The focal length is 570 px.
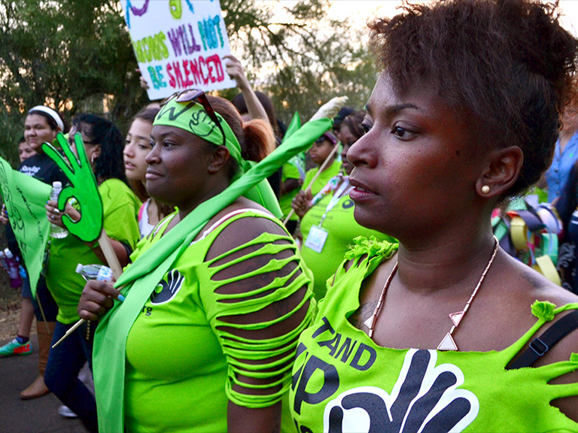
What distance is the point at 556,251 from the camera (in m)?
2.80

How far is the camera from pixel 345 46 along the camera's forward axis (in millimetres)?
11108

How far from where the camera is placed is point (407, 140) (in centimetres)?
124

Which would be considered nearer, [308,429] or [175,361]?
[308,429]

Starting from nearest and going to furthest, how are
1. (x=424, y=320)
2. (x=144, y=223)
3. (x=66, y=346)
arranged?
(x=424, y=320) → (x=66, y=346) → (x=144, y=223)

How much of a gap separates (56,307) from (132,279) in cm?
270

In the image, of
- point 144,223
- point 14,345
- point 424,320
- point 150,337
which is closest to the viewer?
point 424,320

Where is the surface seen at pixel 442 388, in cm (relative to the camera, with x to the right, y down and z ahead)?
(31, 34, 116)

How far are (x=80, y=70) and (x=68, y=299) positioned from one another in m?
5.94

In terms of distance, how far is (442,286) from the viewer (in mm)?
1337

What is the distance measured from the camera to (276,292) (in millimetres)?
1963

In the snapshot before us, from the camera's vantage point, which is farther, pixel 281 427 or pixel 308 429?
pixel 281 427

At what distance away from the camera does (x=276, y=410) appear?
6.64ft

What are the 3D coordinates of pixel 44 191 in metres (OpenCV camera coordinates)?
(-1.32, -0.14, 3.04)

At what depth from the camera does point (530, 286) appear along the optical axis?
1229 millimetres

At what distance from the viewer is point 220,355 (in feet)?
6.77

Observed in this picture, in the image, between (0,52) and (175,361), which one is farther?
(0,52)

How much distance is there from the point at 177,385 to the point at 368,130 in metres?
1.22

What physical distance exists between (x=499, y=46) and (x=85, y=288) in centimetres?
175

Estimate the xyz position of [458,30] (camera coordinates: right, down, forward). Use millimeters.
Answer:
(356, -391, 1218)

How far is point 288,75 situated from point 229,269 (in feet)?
31.2

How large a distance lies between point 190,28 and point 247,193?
8.44 ft

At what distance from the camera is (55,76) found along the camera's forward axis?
8.60 meters
